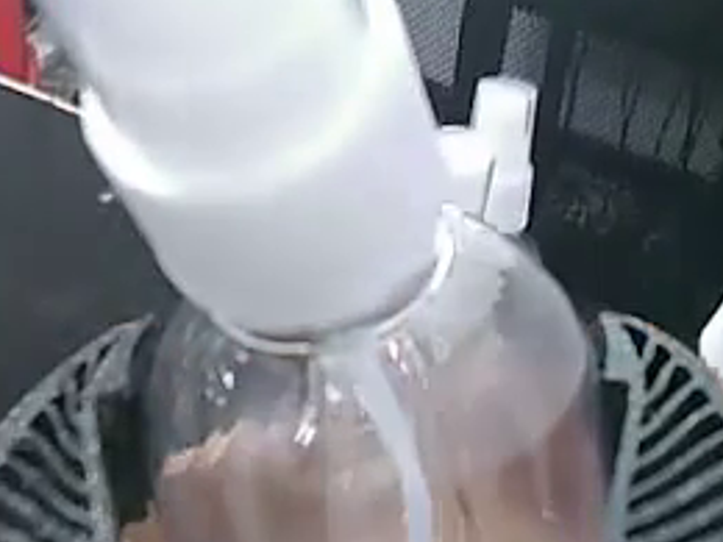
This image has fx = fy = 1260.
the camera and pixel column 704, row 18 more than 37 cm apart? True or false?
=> True
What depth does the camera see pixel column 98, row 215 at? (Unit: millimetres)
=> 515 mm
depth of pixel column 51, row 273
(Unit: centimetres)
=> 47.8 cm
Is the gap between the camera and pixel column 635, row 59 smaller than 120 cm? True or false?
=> True
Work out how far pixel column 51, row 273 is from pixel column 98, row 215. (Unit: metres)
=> 0.044 m
